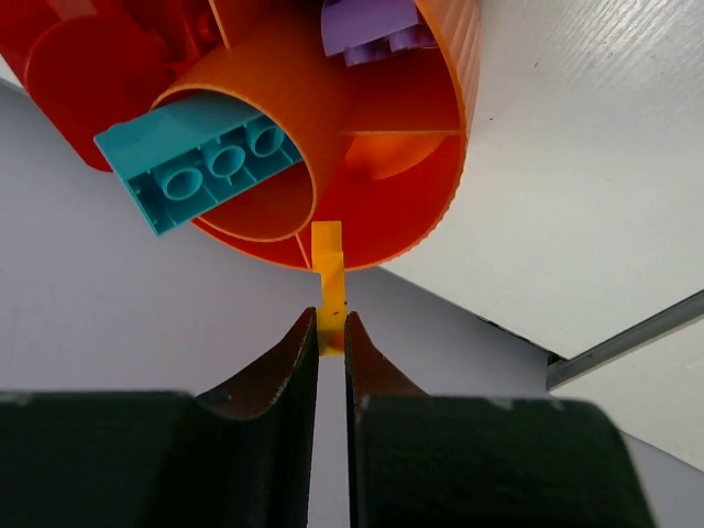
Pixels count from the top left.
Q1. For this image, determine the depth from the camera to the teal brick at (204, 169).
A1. 14.7 centimeters

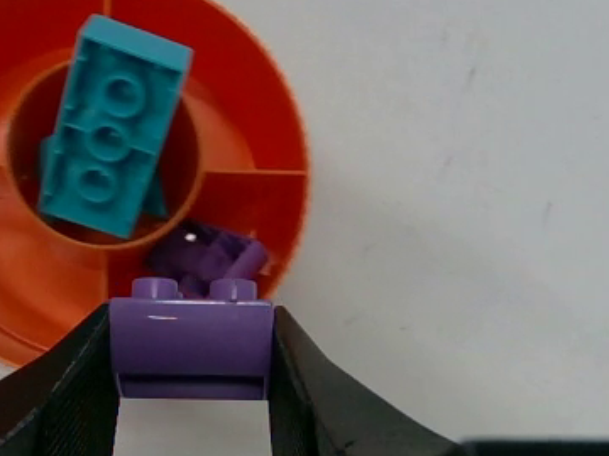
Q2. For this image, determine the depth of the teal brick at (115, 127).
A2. 19.4 centimeters

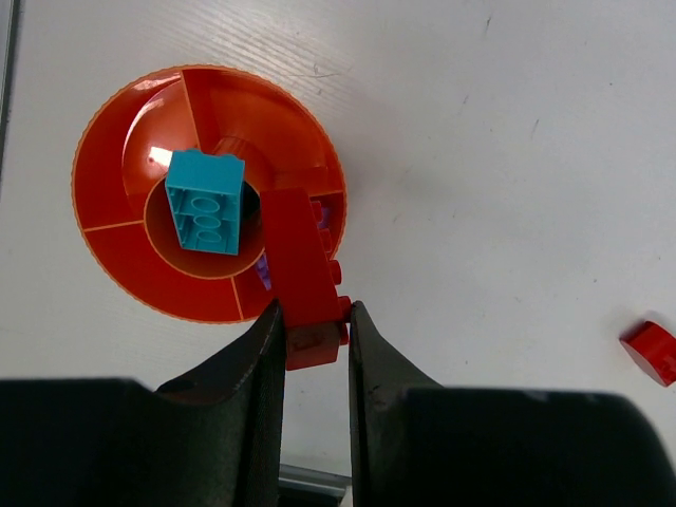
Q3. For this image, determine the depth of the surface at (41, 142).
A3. 29.2 centimeters

